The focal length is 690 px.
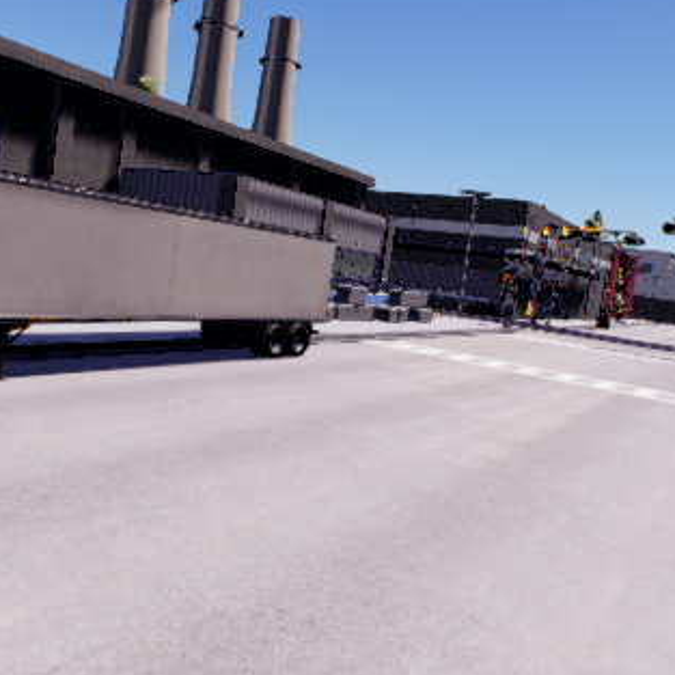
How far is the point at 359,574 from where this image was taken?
288 inches

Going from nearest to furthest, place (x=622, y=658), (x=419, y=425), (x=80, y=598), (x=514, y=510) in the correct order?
(x=80, y=598) < (x=622, y=658) < (x=514, y=510) < (x=419, y=425)

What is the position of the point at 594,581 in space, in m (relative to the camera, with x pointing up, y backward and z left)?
(-2.70, -8.08, -2.85)

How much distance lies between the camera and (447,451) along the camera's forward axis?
1298 cm

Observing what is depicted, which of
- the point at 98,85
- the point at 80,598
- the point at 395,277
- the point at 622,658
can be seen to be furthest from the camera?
the point at 395,277

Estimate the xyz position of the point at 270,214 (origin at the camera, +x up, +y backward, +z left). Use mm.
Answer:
(6287, -34354, 3471)

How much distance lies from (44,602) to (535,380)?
21.5 metres

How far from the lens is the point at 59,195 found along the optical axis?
44.4 feet

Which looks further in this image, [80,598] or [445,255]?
[445,255]

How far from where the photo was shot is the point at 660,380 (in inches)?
1225

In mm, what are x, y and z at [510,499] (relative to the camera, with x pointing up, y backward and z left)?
(-2385, -10653, -2546)

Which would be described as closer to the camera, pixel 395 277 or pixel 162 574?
pixel 162 574

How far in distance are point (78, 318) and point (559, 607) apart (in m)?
11.0

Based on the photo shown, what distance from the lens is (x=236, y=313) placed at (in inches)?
753

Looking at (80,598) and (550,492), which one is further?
(550,492)

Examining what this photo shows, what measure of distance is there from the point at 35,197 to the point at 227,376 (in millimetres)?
6474

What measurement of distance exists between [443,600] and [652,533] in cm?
450

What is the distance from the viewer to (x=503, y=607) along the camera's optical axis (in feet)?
23.3

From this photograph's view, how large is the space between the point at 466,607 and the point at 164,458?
5016 millimetres

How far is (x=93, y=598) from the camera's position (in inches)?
237

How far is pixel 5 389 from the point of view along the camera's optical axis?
1281cm

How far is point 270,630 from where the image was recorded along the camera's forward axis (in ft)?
19.6

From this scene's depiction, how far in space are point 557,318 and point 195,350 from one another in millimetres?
66538
